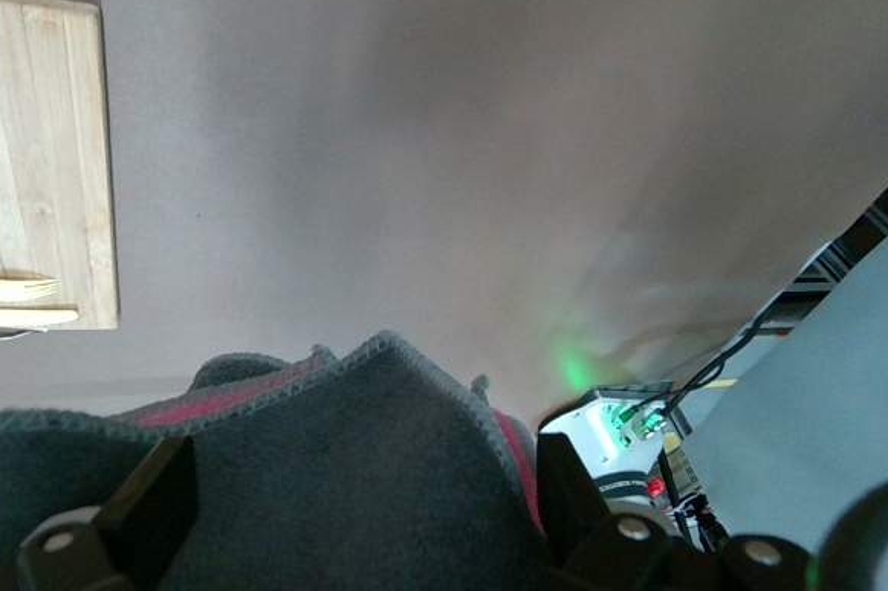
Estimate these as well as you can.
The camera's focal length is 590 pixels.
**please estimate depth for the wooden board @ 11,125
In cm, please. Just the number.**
41.6

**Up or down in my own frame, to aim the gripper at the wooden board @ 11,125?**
up

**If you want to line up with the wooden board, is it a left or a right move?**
left

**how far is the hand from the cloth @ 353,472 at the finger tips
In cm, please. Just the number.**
0.9

